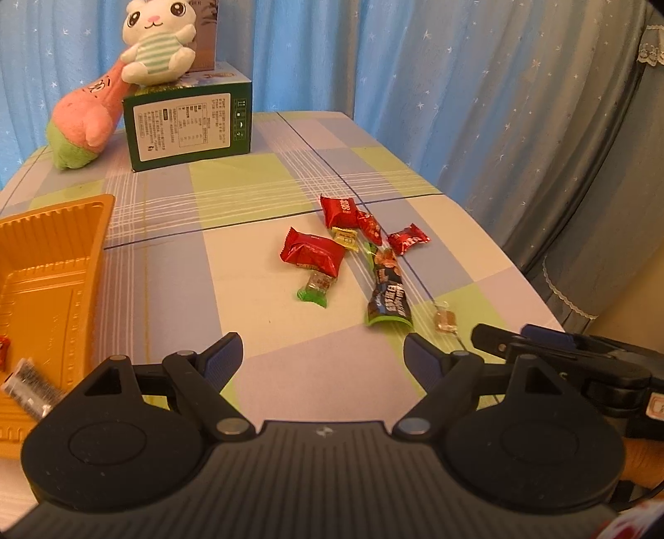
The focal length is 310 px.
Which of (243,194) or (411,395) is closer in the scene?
(411,395)

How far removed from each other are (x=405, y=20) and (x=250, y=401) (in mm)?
891

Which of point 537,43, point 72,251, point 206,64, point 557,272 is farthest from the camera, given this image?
point 557,272

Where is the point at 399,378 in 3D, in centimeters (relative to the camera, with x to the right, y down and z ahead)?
(6.8, 10.4, 25.8)

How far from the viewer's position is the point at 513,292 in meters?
0.355

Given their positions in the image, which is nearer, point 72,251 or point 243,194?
point 72,251

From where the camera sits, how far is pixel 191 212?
1.215 feet

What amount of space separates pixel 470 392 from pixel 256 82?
0.828 m

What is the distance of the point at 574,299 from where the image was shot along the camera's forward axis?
0.936m

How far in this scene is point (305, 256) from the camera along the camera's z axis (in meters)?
0.321

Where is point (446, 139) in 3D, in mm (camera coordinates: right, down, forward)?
(397, -396, 890)

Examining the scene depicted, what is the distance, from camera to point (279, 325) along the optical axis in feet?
0.921

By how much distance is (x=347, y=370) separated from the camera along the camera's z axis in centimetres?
25.8

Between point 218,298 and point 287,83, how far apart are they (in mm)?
698

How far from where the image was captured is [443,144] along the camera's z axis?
90.3 cm

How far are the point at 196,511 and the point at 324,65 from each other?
853mm

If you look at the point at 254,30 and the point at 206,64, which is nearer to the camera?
the point at 206,64

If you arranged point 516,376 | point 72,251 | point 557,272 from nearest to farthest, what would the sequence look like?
point 516,376
point 72,251
point 557,272

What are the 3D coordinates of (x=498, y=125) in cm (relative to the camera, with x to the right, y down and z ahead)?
(58.5, -46.2, 84.6)

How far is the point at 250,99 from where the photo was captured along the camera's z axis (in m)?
0.434

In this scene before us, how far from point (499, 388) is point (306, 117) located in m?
0.705

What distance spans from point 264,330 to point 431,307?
0.179m

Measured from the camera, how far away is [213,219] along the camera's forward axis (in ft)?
1.208
